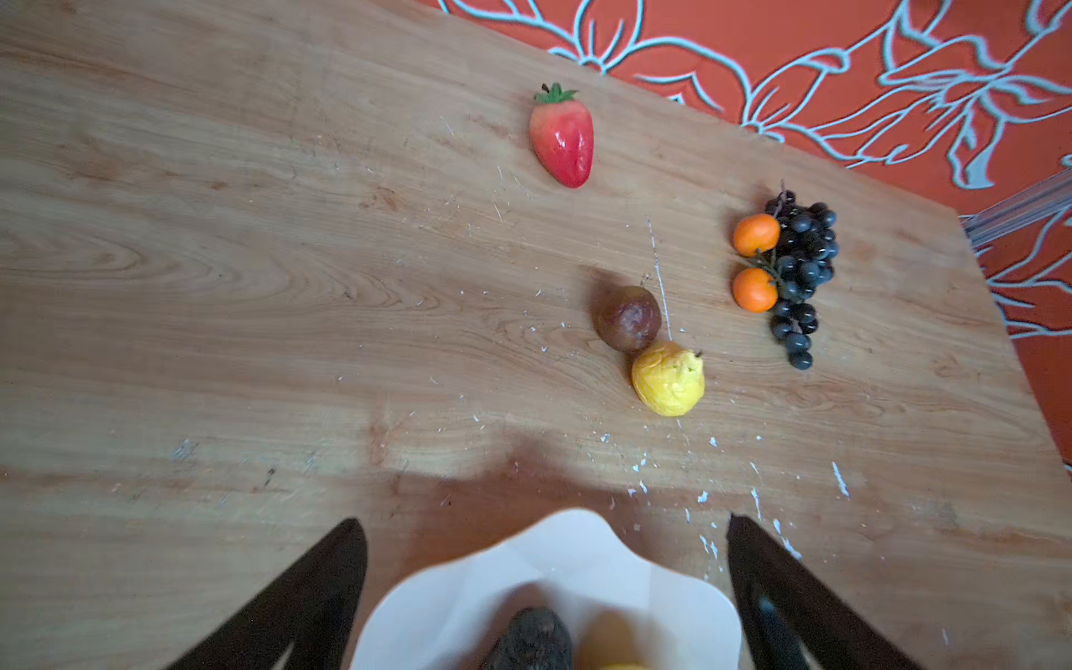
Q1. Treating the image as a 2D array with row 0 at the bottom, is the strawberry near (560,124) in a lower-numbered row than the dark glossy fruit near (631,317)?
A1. No

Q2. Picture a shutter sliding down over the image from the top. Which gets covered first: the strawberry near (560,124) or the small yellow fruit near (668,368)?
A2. The strawberry

